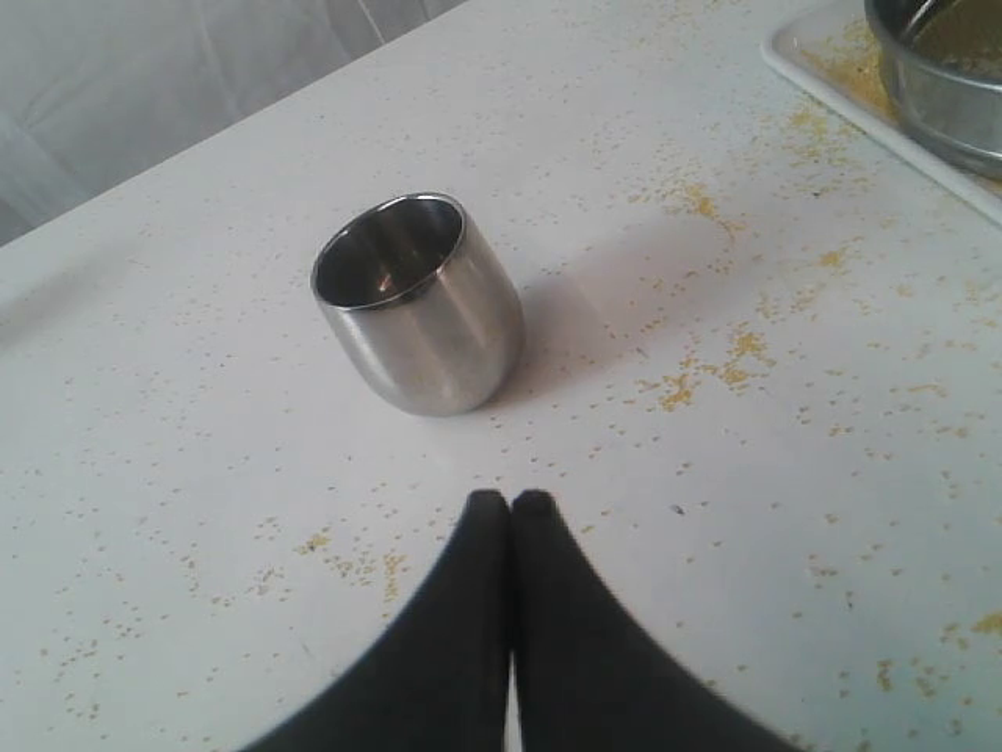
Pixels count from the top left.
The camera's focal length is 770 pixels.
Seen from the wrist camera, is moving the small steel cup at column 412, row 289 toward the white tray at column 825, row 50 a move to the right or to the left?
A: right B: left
A
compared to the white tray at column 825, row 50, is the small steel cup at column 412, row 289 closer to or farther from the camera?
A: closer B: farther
A
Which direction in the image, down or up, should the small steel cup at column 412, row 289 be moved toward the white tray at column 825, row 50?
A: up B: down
A
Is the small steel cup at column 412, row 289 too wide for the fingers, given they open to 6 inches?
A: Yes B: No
B
